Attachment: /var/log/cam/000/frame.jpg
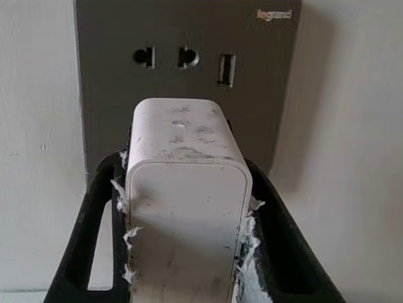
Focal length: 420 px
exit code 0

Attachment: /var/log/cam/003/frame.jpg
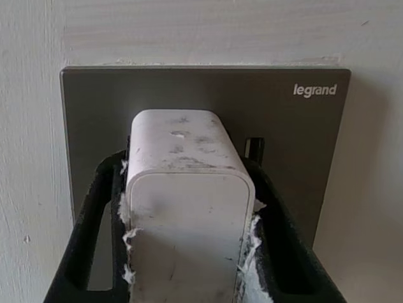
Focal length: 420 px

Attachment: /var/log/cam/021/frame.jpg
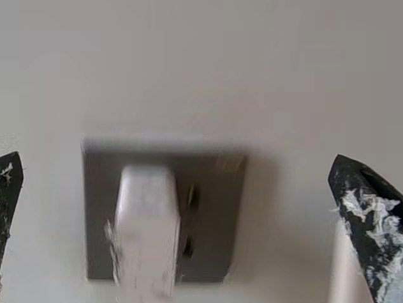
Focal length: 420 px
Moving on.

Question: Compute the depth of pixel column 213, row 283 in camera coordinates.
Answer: Approximately 0.257 metres.

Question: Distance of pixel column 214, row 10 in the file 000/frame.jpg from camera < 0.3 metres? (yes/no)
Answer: Yes.

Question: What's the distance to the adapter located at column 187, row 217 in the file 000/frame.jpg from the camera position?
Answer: Approximately 0.099 metres.

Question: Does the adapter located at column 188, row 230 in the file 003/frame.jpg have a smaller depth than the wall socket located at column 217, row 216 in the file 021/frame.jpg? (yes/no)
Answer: Yes.

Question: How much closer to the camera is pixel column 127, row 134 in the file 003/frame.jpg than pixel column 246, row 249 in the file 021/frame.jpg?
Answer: 0.123 metres.

